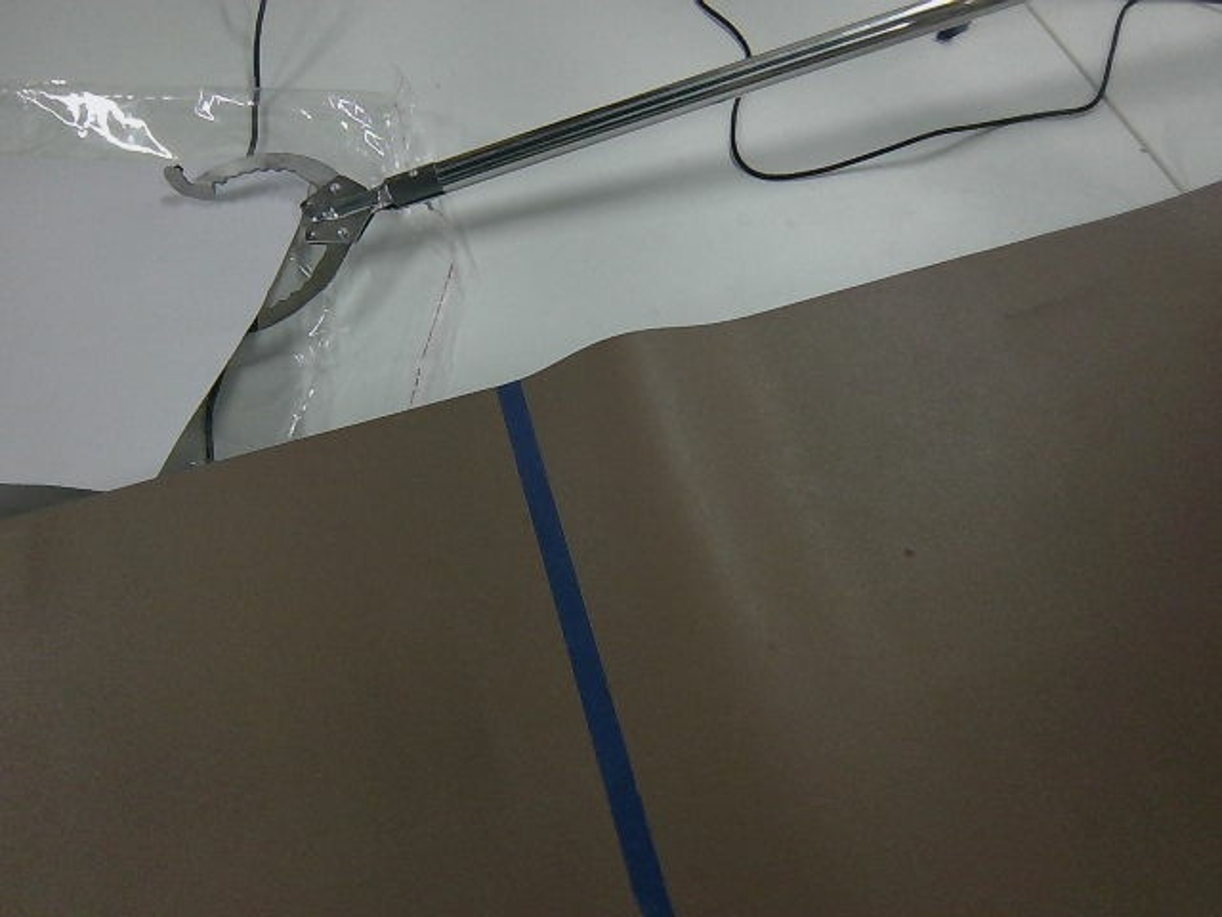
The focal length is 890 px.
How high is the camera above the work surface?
~0.302 m
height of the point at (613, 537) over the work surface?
~0.000 m
